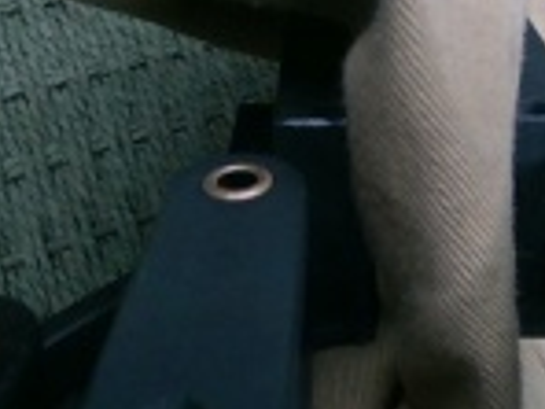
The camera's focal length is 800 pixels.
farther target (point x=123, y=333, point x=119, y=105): Point x=119, y=105
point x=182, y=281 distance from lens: 3 inches
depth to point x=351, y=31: 4 inches
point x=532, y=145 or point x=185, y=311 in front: Point x=185, y=311
